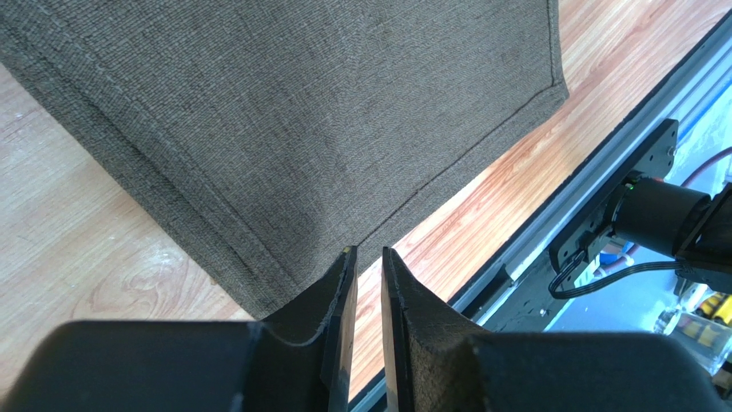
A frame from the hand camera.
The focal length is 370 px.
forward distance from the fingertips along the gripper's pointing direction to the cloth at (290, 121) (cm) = 5
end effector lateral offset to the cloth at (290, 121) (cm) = left 3
